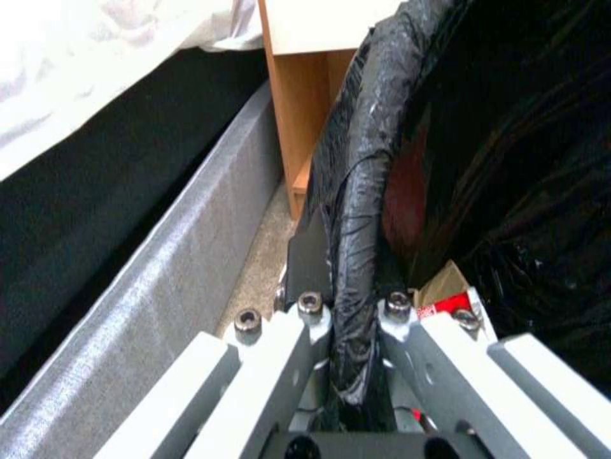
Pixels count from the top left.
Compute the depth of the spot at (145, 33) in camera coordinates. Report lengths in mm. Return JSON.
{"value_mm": 363}

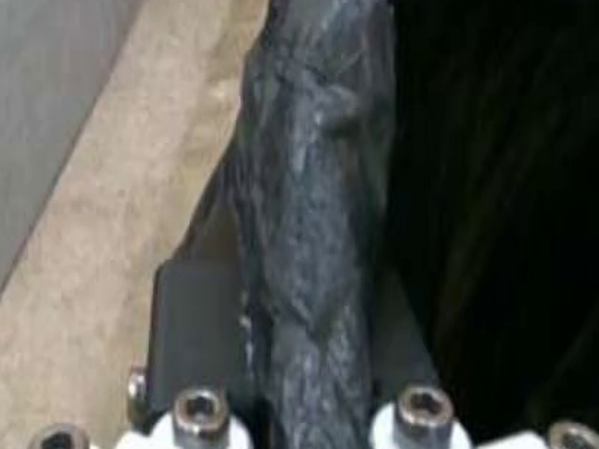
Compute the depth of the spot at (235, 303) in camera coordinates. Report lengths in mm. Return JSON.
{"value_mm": 110}

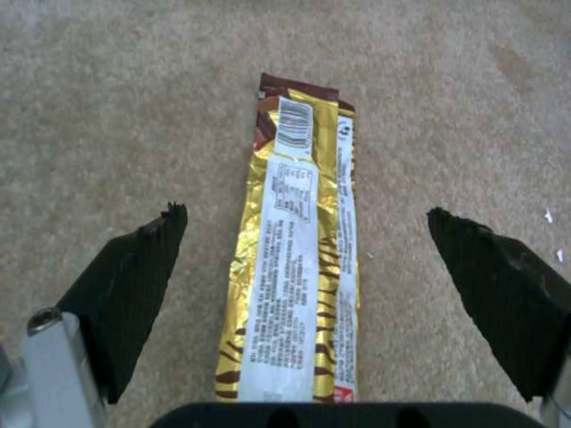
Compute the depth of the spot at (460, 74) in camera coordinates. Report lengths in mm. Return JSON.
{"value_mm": 309}

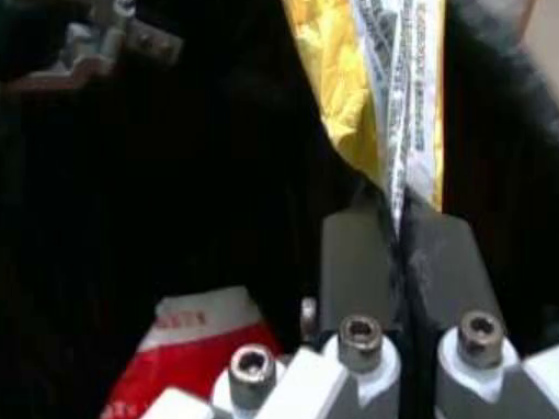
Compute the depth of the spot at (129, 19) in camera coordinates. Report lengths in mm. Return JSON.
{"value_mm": 224}

